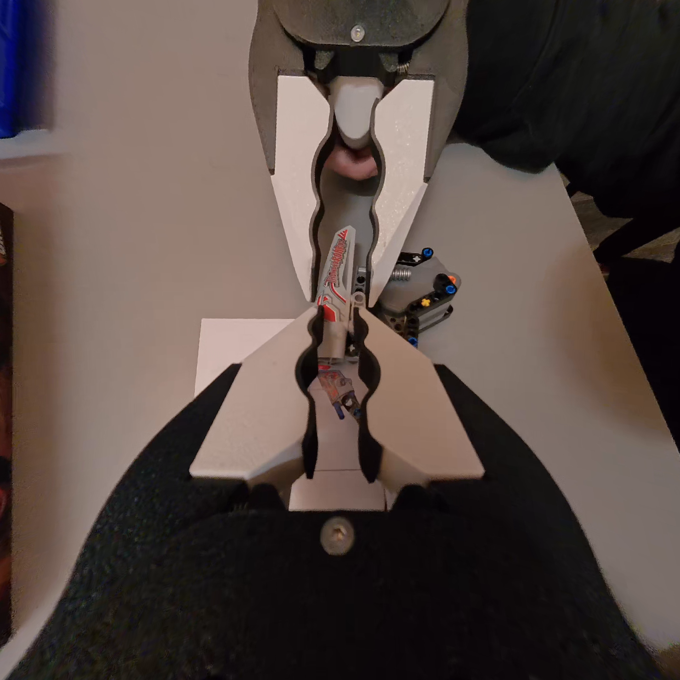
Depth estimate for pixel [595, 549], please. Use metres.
0.182 m.
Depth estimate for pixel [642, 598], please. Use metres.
0.177 m.
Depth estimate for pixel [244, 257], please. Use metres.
0.209 m.
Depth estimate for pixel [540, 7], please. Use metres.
0.171 m.
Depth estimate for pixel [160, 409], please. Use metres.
0.182 m.
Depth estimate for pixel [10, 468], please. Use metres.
0.167 m.
